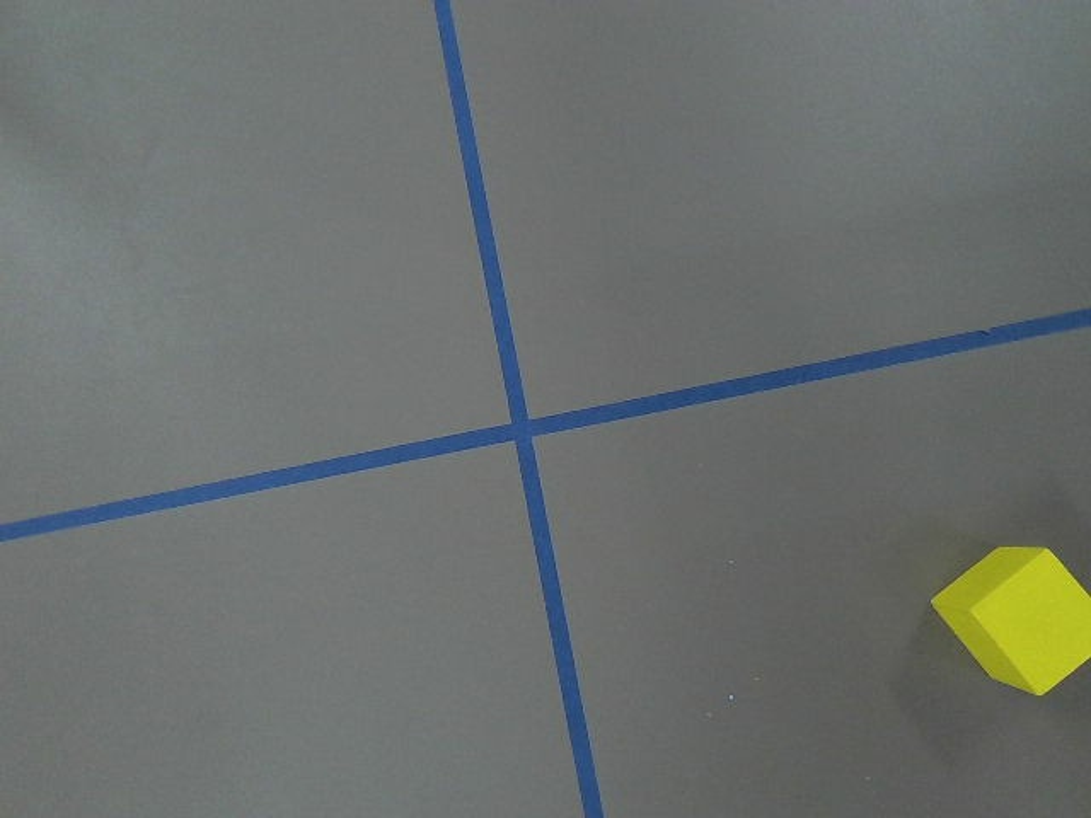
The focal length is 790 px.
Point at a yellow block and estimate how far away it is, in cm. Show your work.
Location: (1016, 609)
Edges: (975, 657), (1072, 578)
Span in pixels = √((1072 − 975)² + (657 − 578)²) = 125 px
True span ≈ 6.3 cm
Depth = focal length × true span / span in pixels = 790 × 6.3 / 125 = 39.8 cm
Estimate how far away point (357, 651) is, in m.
0.443
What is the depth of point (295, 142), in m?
0.483
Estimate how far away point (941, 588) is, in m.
0.430
